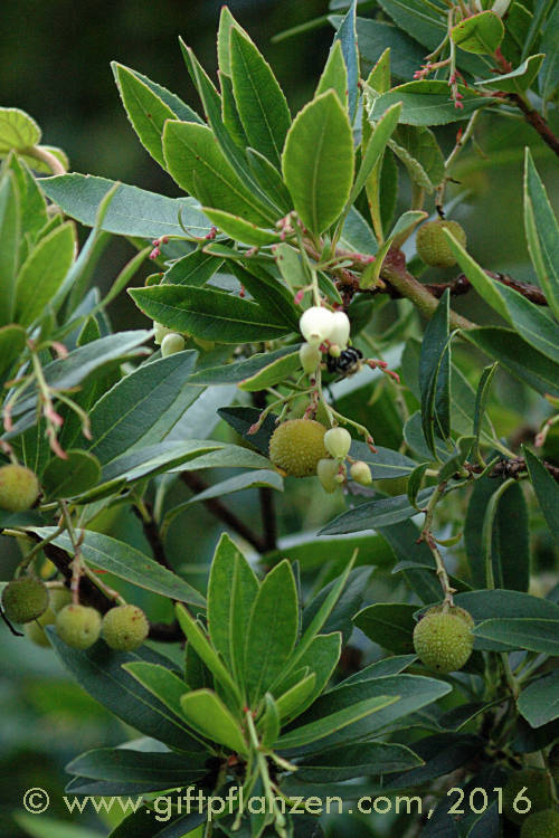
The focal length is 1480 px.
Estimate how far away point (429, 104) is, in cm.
38.1
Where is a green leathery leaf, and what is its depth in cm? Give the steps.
Position in the image: (129, 564)
Endpoints: (37, 529), (205, 602)
Size in pixels = √((205 - 37)² + (602 - 529)²) = 183 px
Physical size ≈ 4.5 cm
Distance from the camera = focal length × physical size / size in pixels = 1480 × 4.5 / 183 = 36.4 cm
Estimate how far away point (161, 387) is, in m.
0.351
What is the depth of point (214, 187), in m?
0.354
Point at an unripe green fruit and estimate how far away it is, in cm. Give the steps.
Position in the image: (443, 640)
Endpoints: (427, 611), (458, 668)
Size in pixels = √((458 - 427)² + (668 - 611)²) = 65 px
Physical size ≈ 1.6 cm
Distance from the camera = focal length × physical size / size in pixels = 1480 × 1.6 / 65 = 36.4 cm
